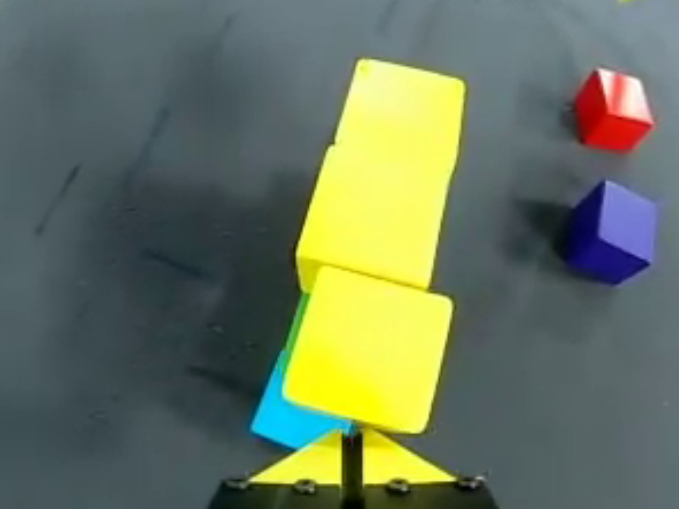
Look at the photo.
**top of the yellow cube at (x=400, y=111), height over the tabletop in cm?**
Around 8.9 cm

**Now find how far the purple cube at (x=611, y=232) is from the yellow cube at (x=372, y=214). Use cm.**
Around 12.4 cm

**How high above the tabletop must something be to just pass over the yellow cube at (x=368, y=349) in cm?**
Around 9.0 cm

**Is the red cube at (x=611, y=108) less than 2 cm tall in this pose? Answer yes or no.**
No

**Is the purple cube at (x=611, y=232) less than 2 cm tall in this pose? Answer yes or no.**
No

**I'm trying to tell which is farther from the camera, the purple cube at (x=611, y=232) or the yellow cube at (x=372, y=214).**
The purple cube

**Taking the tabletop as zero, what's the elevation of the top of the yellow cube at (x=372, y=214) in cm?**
Around 8.9 cm

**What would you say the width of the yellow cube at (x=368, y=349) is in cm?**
Around 3.1 cm

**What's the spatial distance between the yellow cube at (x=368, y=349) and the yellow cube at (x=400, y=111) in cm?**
Around 6.4 cm

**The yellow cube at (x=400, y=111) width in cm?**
Around 3.1 cm

